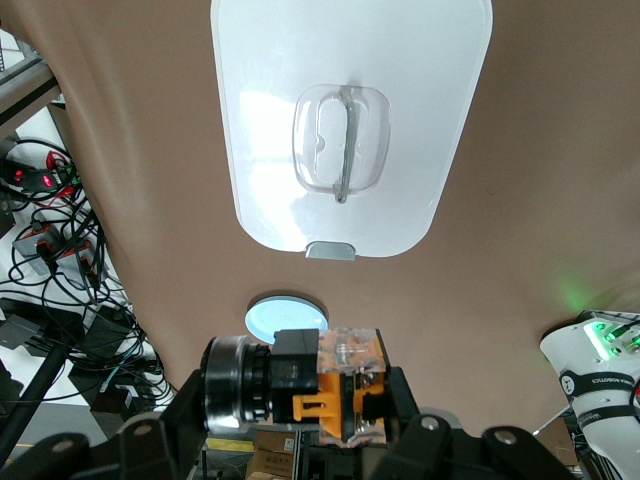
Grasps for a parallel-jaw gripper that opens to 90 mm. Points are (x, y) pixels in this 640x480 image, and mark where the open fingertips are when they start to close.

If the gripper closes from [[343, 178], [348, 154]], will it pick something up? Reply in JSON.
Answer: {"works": false, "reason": "too_narrow"}

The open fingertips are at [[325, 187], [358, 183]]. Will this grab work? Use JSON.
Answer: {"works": true}

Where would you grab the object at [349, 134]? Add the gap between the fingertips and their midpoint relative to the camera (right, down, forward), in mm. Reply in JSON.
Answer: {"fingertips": [[332, 162], [359, 170]], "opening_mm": 31, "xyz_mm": [25, -80, 414]}

